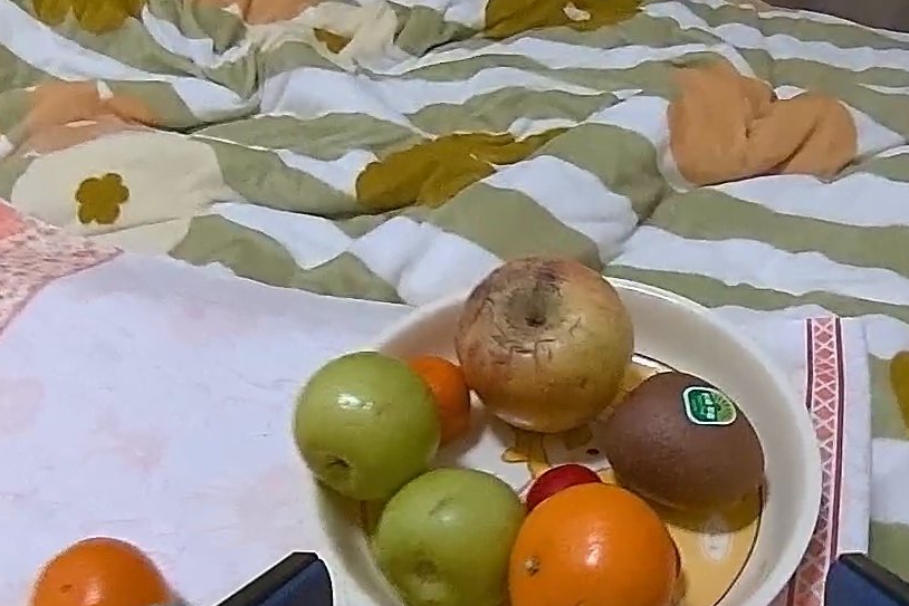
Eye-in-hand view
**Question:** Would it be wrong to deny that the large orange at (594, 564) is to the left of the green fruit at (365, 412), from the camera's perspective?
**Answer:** no

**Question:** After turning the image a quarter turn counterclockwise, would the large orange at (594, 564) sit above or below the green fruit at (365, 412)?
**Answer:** above

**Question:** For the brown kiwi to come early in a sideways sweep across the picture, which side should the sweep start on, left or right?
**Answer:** right

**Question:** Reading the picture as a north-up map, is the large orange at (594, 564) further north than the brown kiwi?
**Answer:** no

